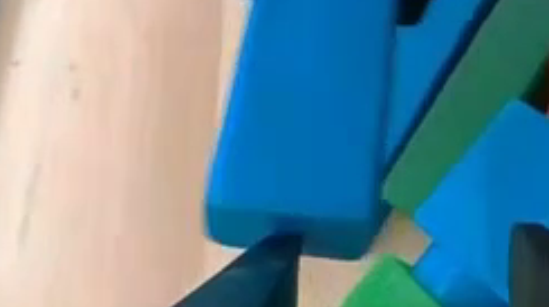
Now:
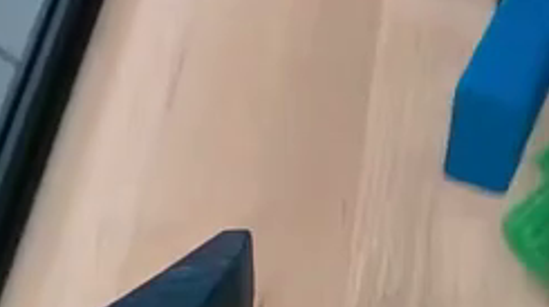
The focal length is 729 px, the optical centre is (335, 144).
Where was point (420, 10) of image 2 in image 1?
hidden
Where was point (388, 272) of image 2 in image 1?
out of view
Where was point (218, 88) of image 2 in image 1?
[65, 222]
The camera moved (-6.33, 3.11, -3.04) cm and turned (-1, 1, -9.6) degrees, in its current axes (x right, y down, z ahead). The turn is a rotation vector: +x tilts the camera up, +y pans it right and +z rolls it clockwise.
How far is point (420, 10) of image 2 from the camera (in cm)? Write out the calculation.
Same point in image 1: hidden, so can't triangulate
Depth ≈ 28.5 cm
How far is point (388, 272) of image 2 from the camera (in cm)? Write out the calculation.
Same point in image 1: out of view, so can't triangulate
Depth ≈ 23.8 cm
